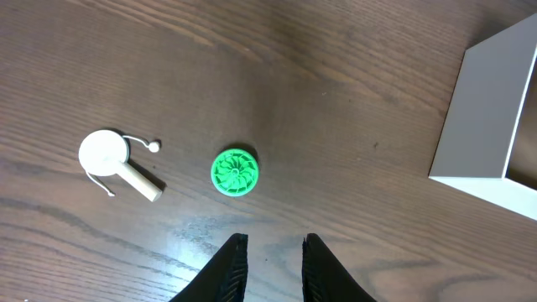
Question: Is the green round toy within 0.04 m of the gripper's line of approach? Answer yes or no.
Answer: No.

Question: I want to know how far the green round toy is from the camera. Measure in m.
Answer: 0.297

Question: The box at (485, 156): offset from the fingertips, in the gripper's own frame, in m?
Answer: 0.217 right, 0.051 down and 0.171 forward

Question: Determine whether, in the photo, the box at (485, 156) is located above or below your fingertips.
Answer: Above.

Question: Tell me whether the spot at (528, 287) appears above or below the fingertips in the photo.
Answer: Below.

